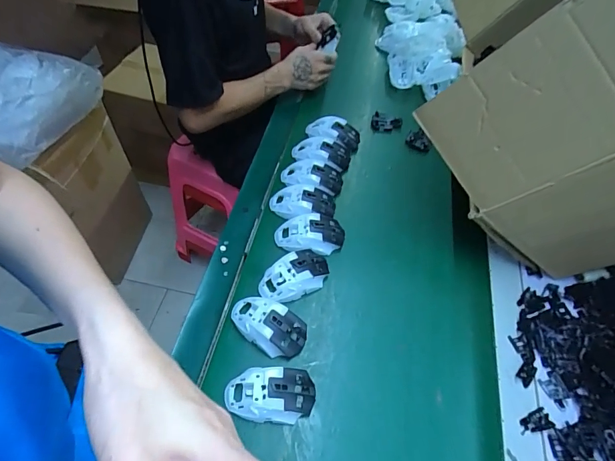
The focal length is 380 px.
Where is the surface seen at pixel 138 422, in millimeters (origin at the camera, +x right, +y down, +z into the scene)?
(-80, 91, 174)

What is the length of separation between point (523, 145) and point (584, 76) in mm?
93

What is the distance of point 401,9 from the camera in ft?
3.474

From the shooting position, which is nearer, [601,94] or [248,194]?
[601,94]

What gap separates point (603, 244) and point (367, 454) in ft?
1.384

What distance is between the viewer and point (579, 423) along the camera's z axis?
49.4cm

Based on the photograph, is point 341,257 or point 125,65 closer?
point 341,257

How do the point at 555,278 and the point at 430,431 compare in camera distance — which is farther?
the point at 555,278

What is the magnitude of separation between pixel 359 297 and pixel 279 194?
0.239 metres

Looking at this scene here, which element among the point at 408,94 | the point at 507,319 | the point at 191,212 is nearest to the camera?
the point at 507,319

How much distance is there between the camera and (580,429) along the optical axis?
1.605 feet

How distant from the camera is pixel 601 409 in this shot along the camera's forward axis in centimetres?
50.0

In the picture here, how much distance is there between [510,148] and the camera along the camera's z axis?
1.653ft

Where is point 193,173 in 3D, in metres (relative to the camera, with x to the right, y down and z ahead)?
(-0.339, -0.168, 1.112)

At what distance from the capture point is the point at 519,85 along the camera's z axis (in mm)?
462

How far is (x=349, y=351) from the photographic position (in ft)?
1.805

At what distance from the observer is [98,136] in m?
1.131

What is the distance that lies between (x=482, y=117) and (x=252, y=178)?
1.366 ft

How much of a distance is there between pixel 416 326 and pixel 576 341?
22.3cm

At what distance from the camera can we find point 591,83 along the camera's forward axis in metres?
0.436

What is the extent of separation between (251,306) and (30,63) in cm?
102.0

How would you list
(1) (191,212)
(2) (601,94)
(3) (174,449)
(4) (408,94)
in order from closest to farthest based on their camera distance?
1. (3) (174,449)
2. (2) (601,94)
3. (4) (408,94)
4. (1) (191,212)

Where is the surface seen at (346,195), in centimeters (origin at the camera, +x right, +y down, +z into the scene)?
(7.2, -6.5, 72.0)
